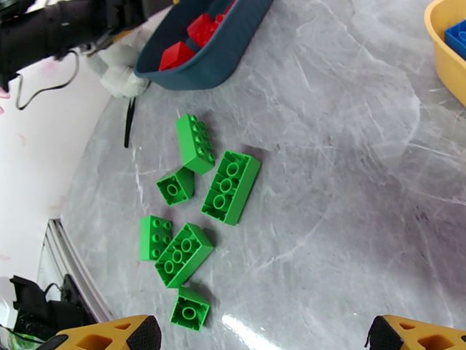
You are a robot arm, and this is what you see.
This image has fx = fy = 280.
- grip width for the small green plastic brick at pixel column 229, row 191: 4 cm.
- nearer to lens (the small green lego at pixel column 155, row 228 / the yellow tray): The yellow tray.
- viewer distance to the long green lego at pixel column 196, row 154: 26 cm.
